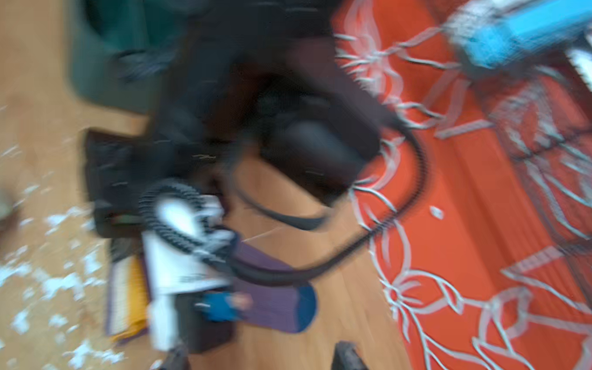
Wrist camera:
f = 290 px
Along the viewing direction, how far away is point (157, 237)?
About 161 mm
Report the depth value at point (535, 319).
About 488 mm
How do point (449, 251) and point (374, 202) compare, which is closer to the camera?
Point (449, 251)
